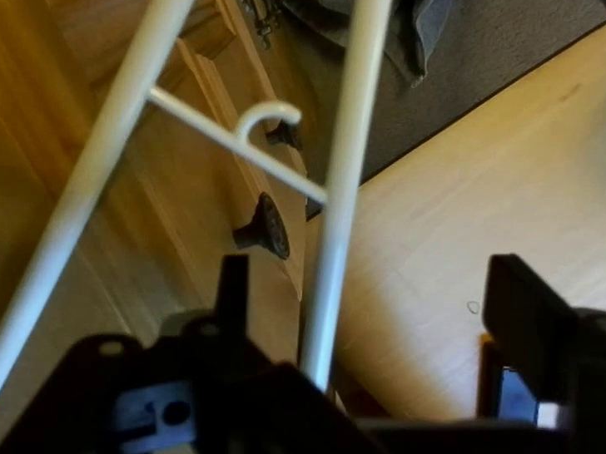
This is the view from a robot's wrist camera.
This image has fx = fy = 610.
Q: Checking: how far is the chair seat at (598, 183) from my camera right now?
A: ~20.6 inches
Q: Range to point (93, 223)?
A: ~5.9 inches
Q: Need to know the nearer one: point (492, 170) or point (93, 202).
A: Point (93, 202)
